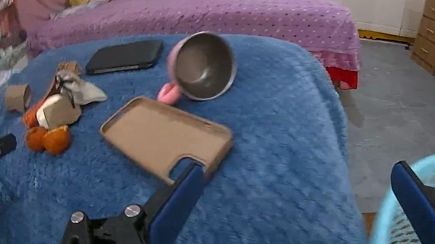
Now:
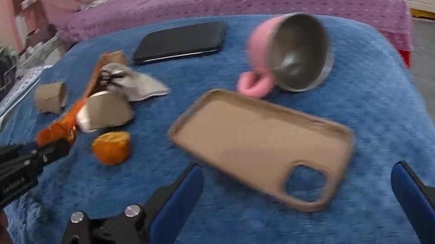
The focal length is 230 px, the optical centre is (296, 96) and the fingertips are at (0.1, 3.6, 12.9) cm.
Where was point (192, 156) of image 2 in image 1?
[113, 147]
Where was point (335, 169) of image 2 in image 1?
[211, 162]
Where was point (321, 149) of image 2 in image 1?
[204, 146]
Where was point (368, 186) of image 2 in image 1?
[238, 179]
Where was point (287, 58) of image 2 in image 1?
[204, 72]
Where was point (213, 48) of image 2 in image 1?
[150, 63]
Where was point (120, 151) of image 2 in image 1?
[62, 141]
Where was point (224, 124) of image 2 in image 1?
[140, 124]
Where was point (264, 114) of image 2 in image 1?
[171, 117]
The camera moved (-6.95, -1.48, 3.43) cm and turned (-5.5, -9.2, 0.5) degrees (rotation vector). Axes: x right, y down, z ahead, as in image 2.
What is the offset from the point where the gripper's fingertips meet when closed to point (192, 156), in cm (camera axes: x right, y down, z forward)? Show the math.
Match in image 1: (113, 147)
Lens distortion: too large to triangulate
Estimated depth ~ 17.2 cm
Right of the camera ~ -8.7 cm
Down from the camera ~ 5.0 cm
Offset = (right, down, depth) - fingertips = (-8.7, 5.0, 17.2) - (0.1, 3.6, 12.9) = (-8.8, 1.4, 4.3) cm
Between the fingers? no
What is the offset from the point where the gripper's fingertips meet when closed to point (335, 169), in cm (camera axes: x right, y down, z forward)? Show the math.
Match in image 1: (211, 162)
Lens distortion: too large to triangulate
Estimated depth ~ 15.8 cm
Right of the camera ~ 2.8 cm
Down from the camera ~ 5.3 cm
Offset = (right, down, depth) - fingertips = (2.8, 5.3, 15.8) - (0.1, 3.6, 12.9) = (2.7, 1.7, 2.9) cm
Between the fingers? no
